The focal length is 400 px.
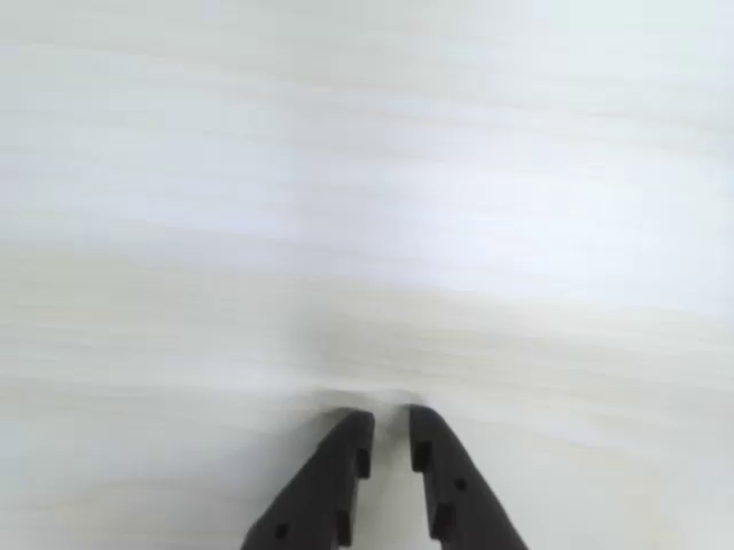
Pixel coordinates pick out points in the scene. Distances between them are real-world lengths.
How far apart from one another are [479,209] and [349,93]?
51 mm

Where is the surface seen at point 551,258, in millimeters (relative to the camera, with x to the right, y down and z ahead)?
(64, -13, 118)

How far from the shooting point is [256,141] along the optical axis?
118 millimetres

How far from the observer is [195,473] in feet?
0.392

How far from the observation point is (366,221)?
11.8 centimetres

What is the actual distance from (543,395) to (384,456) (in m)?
0.050

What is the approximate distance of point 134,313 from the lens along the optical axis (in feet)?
0.389

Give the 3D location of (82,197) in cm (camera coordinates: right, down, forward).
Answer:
(-7.5, -3.1, 11.8)

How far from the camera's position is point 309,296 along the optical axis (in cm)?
11.8

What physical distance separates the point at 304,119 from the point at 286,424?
0.091 m

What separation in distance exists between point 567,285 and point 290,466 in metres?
0.098

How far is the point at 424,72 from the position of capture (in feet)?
0.384

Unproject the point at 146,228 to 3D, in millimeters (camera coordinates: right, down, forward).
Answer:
(-56, -21, 118)

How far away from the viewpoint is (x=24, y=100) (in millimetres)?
117

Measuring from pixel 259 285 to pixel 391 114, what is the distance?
0.210ft

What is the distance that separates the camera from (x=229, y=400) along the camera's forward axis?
119 mm

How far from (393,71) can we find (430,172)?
3.1cm

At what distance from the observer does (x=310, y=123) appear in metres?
0.118
